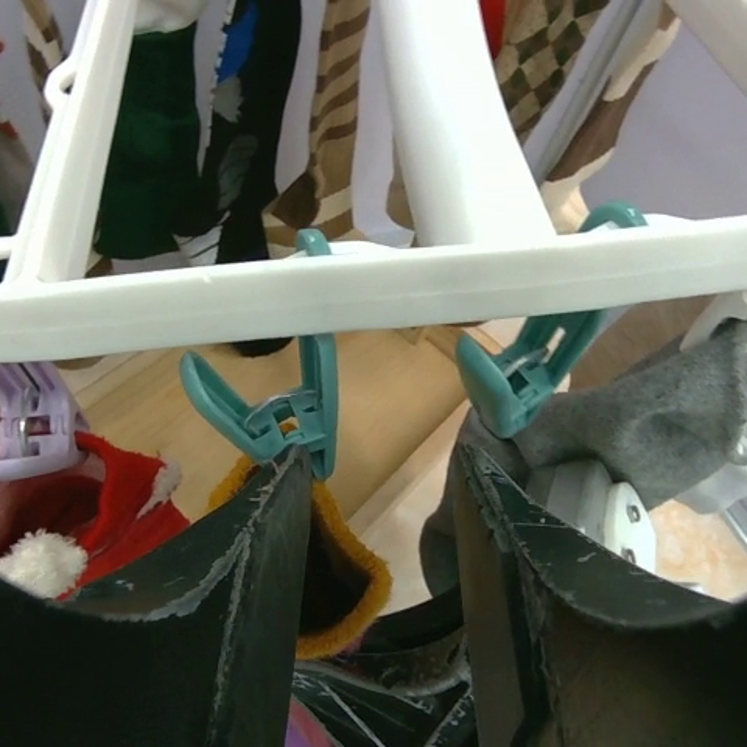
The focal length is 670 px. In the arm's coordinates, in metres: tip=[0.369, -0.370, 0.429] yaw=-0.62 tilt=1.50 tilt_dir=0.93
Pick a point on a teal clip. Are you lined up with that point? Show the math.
Teal clip: pixel (248, 428)
Going straight down, the gripper lands at: (381, 460)
Error right in the image ≈ -0.030 m
Error up in the image ≈ 0.004 m
Image right, in the arm's axes = (cos(yaw), sin(yaw)) = (cos(-0.62), sin(-0.62)) = (0.814, -0.581)
Image up, in the arm's axes = (-sin(yaw), cos(yaw)) = (0.581, 0.814)
Move = error right × image right + error up × image up = -0.030 × (0.814, -0.581) + 0.004 × (0.581, 0.814) = (-0.022, 0.021) m
New position = tip + move = (0.369, -0.370) + (-0.022, 0.021) = (0.347, -0.349) m
Length of the move = √((-0.022)² + 0.021²) = 0.030 m
Lined up (within 0.02 m)? 0.030 ≥ 0.02, so no
